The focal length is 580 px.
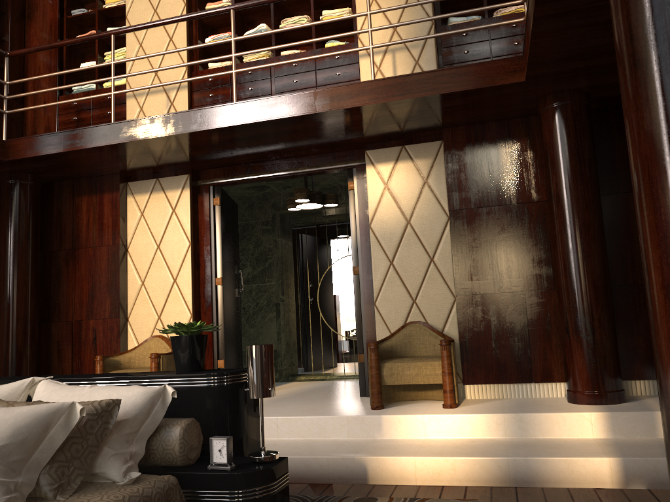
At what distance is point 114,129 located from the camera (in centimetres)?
419

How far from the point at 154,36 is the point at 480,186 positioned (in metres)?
3.14

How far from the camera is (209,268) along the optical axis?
4830mm

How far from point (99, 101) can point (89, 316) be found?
6.37ft

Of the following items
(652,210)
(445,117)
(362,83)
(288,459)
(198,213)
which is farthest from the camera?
(198,213)

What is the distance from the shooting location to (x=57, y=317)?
490 centimetres

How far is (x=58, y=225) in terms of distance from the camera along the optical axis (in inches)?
197

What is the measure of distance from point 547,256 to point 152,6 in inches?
156

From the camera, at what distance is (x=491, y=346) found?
13.0 ft

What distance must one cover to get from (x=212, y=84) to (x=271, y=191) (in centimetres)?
153

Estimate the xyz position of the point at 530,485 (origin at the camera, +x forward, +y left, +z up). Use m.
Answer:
(2.77, -0.94, -1.12)

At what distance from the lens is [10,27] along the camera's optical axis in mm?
5362

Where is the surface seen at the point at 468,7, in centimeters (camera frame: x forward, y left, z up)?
(472, -108, 198)

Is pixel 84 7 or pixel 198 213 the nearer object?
pixel 198 213

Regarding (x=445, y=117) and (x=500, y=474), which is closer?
(x=500, y=474)

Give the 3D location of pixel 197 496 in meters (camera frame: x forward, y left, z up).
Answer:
(1.86, 0.44, -0.79)

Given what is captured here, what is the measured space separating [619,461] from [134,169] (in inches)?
159

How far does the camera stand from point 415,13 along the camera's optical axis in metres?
4.47

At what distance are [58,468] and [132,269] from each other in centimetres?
338

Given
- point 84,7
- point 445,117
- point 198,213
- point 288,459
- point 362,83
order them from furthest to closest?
point 84,7 > point 198,213 > point 445,117 > point 362,83 > point 288,459

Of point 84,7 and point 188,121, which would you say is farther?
point 84,7

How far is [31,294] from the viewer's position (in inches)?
185

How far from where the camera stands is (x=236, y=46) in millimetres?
5008
